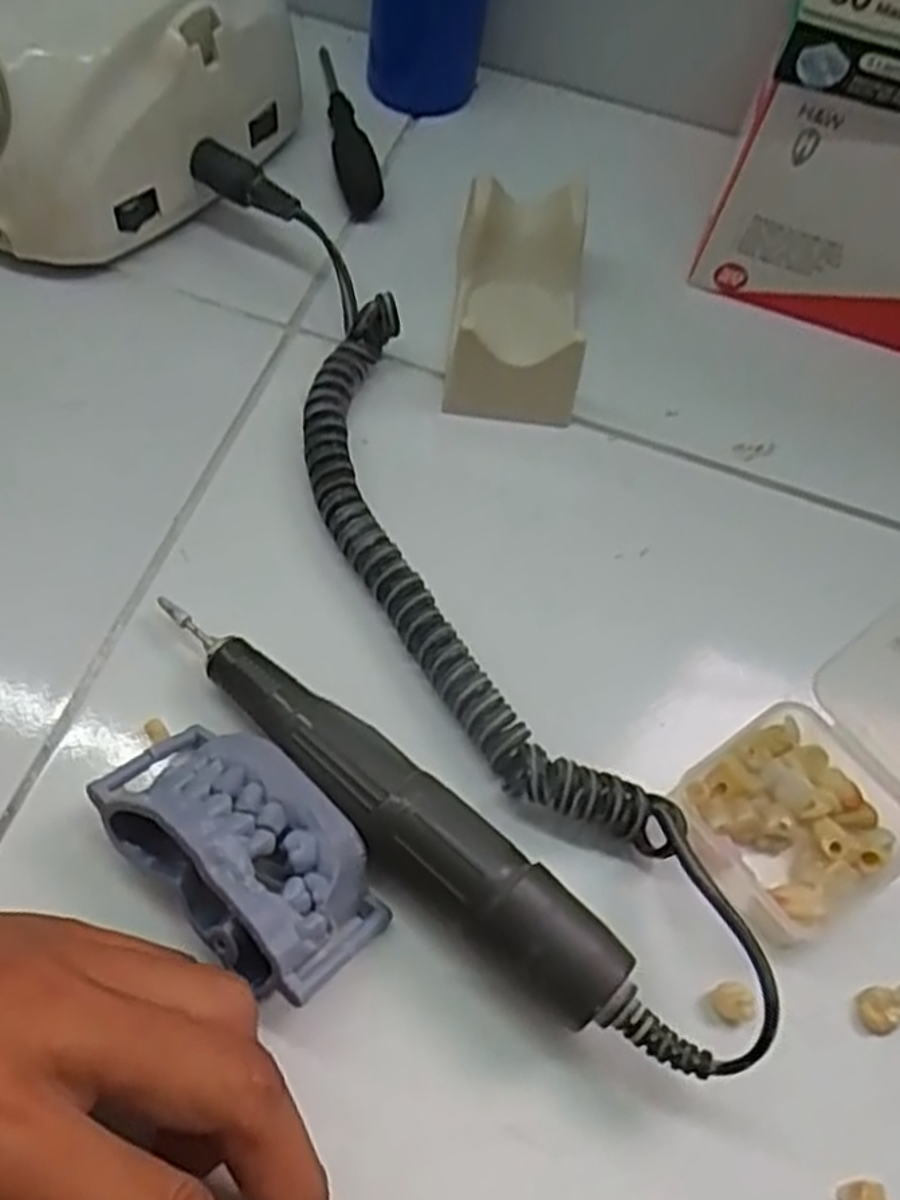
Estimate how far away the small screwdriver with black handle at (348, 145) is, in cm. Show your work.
Opposite edges: (326, 47), (368, 220)
Actual size ≈ 7.7 cm
Size in the image = √((368 - 326)² + (220 - 47)²) = 178 px
Focal length ≈ 940 px
Depth = focal length × actual size / size in the image = 940 × 7.7 / 178 = 40.7 cm
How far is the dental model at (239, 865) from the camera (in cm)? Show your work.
Opposite edges: (150, 746), (348, 961)
Actual size ≈ 7.9 cm
Size in the image = √((348 - 150)² + (961 - 746)²) = 292 px
Depth = focal length × actual size / size in the image = 940 × 7.9 / 292 = 25.4 cm
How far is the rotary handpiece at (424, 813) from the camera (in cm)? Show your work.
Opposite edges: (160, 603), (622, 987)
Actual size ≈ 16.9 cm
Size in the image = √((622 - 160)² + (987 - 603)²) = 601 px
Depth = focal length × actual size / size in the image = 940 × 16.9 / 601 = 26.4 cm
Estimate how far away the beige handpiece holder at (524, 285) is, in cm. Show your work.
Opposite edges: (566, 184), (541, 425)
Actual size ≈ 8.9 cm
Size in the image = √((566 - 541)² + (425 - 184)²) = 242 px
Depth = focal length × actual size / size in the image = 940 × 8.9 / 242 = 34.6 cm
